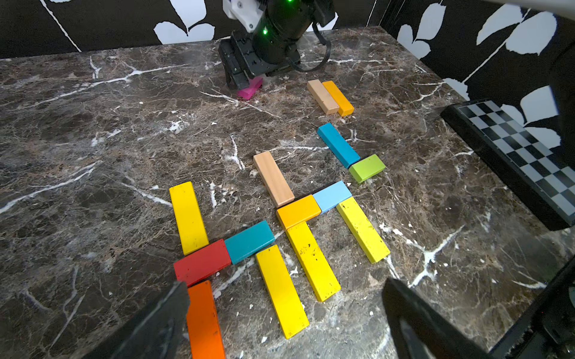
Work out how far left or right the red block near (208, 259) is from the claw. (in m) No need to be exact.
Roughly 0.09 metres left for the red block near (208, 259).
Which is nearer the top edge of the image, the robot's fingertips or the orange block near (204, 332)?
The robot's fingertips are nearer the top of the image than the orange block near (204, 332).
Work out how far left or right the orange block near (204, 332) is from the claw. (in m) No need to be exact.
Roughly 0.08 metres left for the orange block near (204, 332).
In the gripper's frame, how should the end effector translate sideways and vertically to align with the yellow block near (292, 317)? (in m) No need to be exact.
Aligning the claw with the yellow block near (292, 317) in the gripper frame takes 0.01 metres right and 0.15 metres down.
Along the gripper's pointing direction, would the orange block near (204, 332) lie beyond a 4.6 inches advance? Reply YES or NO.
NO
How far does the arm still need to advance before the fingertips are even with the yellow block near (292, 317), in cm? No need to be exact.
That'd be 7 centimetres.
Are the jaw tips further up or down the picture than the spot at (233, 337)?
In the picture, the jaw tips appear further up.
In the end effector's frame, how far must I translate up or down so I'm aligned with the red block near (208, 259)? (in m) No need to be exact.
The TCP, moving up or down in the gripper's frame to center on the red block near (208, 259), needs to go 0.11 metres down.
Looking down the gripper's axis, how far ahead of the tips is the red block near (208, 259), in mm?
109 millimetres or so.
